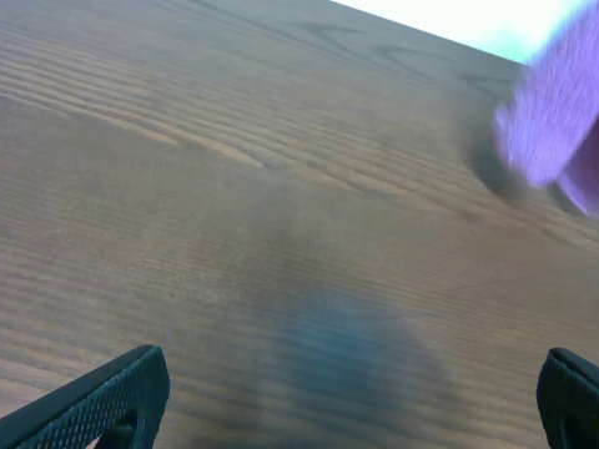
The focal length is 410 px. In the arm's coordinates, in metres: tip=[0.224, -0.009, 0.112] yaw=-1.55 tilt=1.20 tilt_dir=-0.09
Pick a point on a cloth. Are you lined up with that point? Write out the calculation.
Cloth: pixel (598, 130)
Going straight down, the gripper lands: below the picture
Offset right in the picture ≈ 0.211 m
Offset up in the picture ≈ 0.226 m
Picture right, in the arm's axes = (cos(yaw), sin(yaw)) = (cos(-1.55), sin(-1.55)) = (0.021, -1.000)
Picture up, in the arm's axes = (-sin(yaw), cos(yaw)) = (1.000, 0.021)
Move = offset right * picture right + offset up * picture up = 0.211 * (0.021, -1.000) + 0.226 * (1.000, 0.021) = (0.230, -0.206) m
New position = tip + move = (0.224, -0.009) + (0.230, -0.206) = (0.454, -0.215) m
Distance to move = sqrt(0.230^2 + (-0.206)^2) = 0.309 m
Lined up (within 0.02 m)? 0.309 >= 0.02, so no
